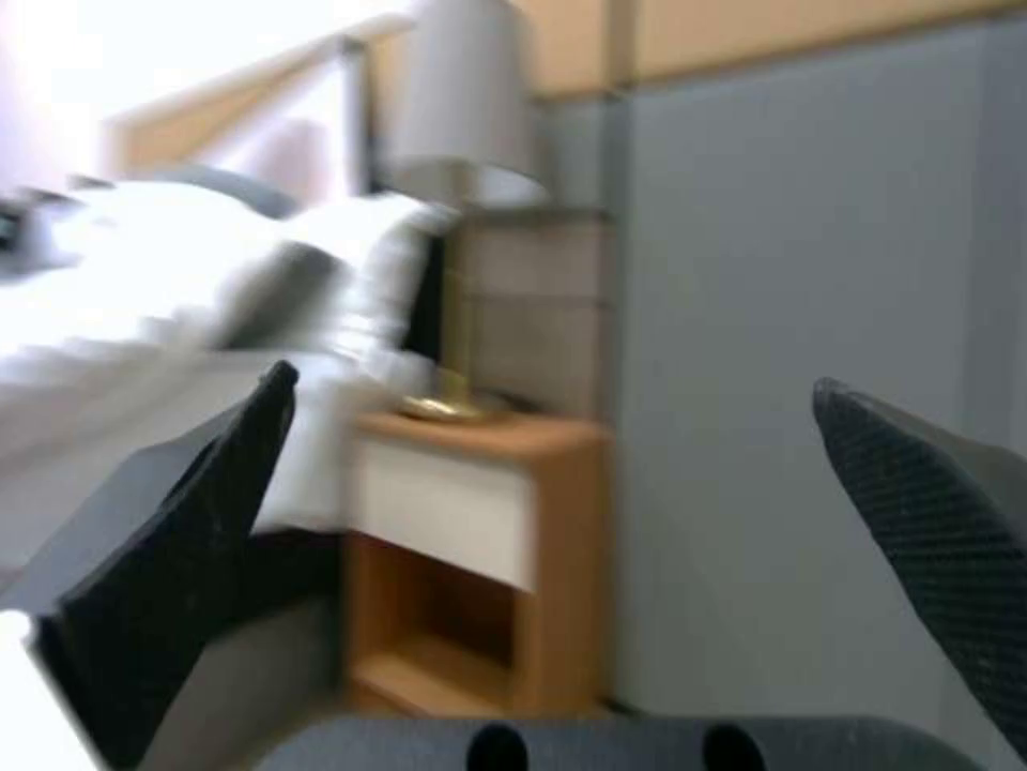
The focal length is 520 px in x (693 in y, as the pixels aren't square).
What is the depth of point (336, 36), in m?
1.330
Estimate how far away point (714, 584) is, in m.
0.916
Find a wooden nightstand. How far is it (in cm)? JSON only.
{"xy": [479, 544], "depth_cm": 79.7}
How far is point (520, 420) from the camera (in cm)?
102.7
